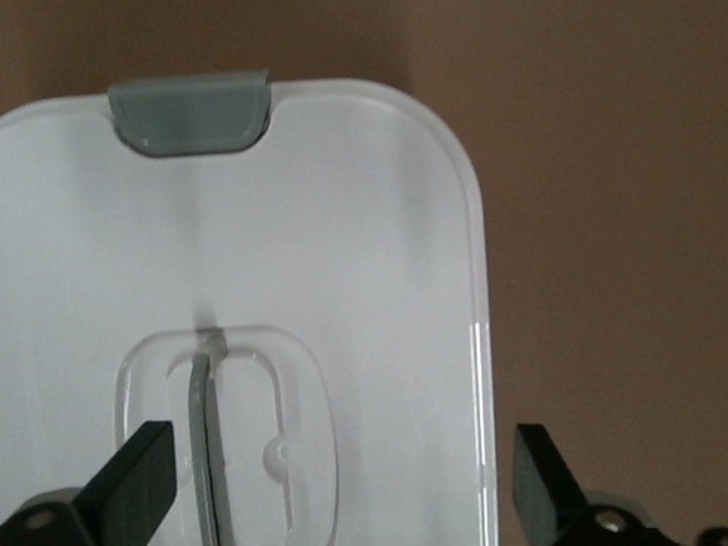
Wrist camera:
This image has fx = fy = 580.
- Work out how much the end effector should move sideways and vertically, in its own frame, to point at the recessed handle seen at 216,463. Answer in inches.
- 2.5 inches left and 1.8 inches down
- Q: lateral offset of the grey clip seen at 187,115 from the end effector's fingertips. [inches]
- 2.6 inches left
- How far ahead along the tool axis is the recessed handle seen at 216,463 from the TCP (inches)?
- 3.3 inches
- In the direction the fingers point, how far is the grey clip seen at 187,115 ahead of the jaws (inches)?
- 3.0 inches
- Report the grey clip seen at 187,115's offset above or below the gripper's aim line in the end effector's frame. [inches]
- 4.1 inches up
